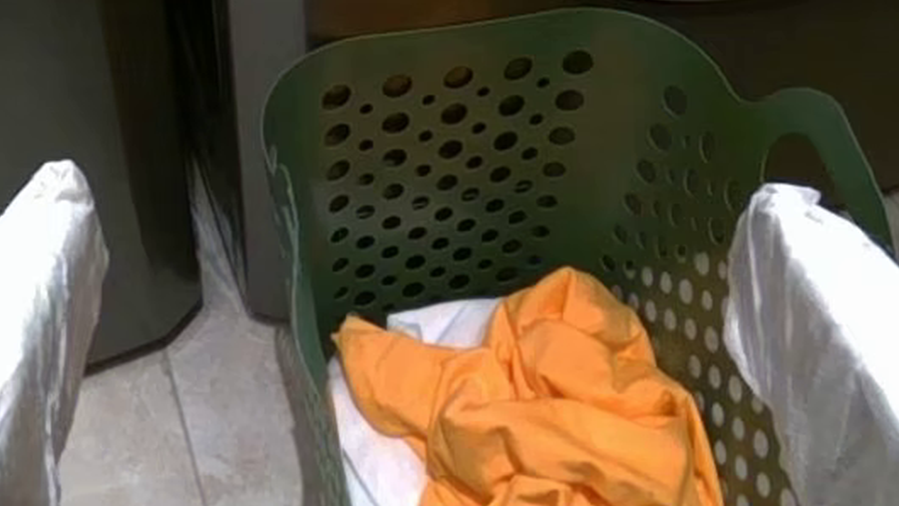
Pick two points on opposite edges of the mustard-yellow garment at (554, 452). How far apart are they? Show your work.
True span ≈ 17.5 cm
Edges: (423, 494), (697, 408)
Span in pixels = sqrt((697 - 423)^2 + (494 - 408)^2) = 287 px
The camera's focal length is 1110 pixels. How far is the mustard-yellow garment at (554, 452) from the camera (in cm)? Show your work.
Depth = focal length * true span / span in pixels = 1110 * 17.5 / 287 = 67.7 cm
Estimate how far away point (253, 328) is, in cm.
89.3
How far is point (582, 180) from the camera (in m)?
0.76
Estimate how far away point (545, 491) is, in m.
0.64
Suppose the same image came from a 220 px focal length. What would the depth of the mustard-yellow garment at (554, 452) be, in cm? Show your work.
Depth = focal length * true span / span in pixels = 220 * 17.5 / 287 = 13.4 cm
